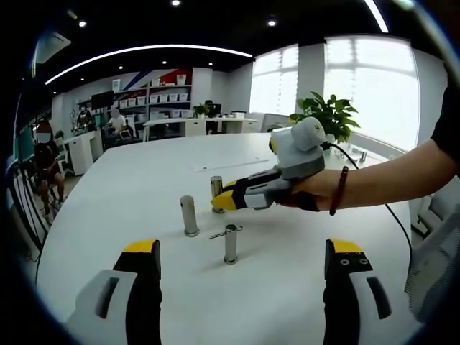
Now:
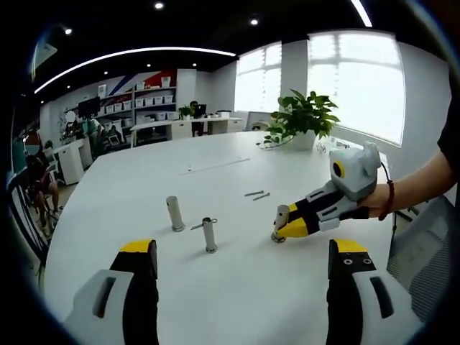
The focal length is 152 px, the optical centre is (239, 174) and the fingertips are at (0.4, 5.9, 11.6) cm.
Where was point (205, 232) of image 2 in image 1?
[227, 241]
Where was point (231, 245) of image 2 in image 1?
[253, 256]
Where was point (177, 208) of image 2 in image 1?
[193, 211]
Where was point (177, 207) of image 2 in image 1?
[193, 209]
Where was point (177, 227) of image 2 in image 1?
[190, 231]
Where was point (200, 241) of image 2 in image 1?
[219, 250]
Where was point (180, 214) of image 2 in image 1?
[195, 217]
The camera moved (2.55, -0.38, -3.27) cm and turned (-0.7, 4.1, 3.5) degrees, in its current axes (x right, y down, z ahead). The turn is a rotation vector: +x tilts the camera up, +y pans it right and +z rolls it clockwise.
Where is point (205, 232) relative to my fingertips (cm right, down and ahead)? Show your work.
Match in image 1: (227, 241)
Lens distortion: too large to triangulate
Depth: about 19.4 cm
Right of the camera: about -4.6 cm
Down from the camera: about 7.9 cm
From the fingertips = (right, down, depth) - fingertips = (-4.6, 7.9, 19.4) - (0.4, 5.9, 11.6) = (-5.0, 2.0, 7.8) cm
Between the fingers? no
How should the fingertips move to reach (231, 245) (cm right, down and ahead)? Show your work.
Match in image 1: (253, 256)
Lens distortion: too large to triangulate
Depth: about 22.8 cm
Right of the camera: about -1.4 cm
Down from the camera: about 11.5 cm
From the fingertips = (right, down, depth) - fingertips = (-1.4, 11.5, 22.8) - (0.4, 5.9, 11.6) = (-1.8, 5.6, 11.2) cm
Between the fingers? no
